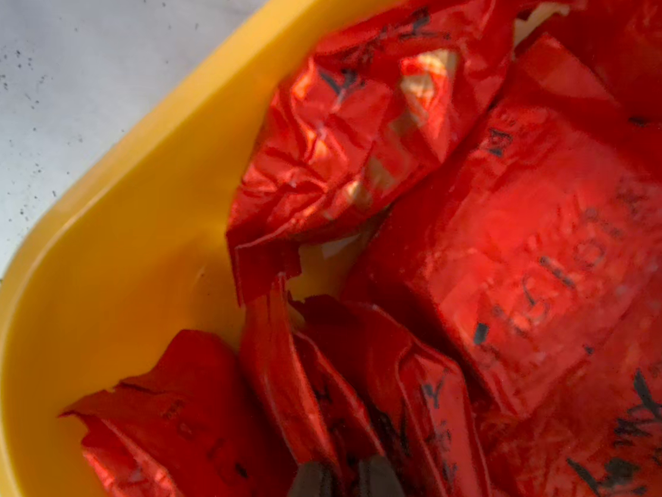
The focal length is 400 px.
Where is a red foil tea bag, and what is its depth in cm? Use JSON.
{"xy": [396, 83], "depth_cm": 8.1}
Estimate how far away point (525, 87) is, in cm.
9.5
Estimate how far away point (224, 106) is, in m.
0.08
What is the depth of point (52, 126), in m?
0.14
